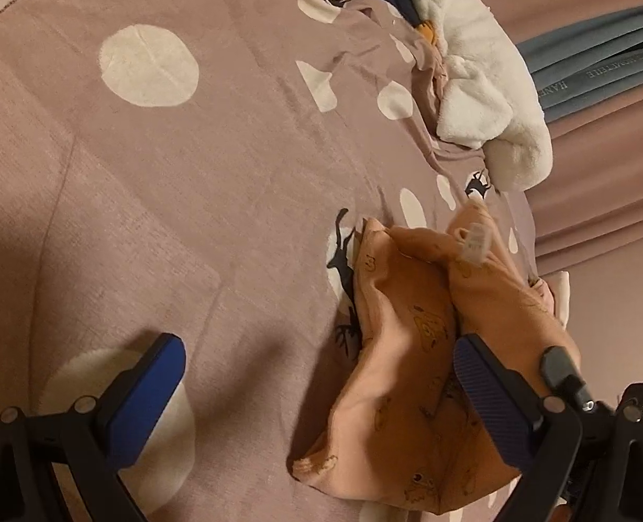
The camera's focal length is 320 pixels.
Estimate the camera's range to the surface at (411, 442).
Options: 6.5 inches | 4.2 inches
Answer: 6.5 inches
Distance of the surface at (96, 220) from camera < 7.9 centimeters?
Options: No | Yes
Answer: No
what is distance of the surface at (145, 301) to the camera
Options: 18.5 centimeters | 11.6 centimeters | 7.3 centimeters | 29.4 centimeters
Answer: 11.6 centimeters
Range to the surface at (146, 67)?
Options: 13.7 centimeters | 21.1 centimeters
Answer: 13.7 centimeters
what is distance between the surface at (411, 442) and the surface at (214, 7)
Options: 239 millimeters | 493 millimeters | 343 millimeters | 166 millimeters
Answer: 343 millimeters
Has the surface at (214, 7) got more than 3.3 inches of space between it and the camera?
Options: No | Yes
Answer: Yes
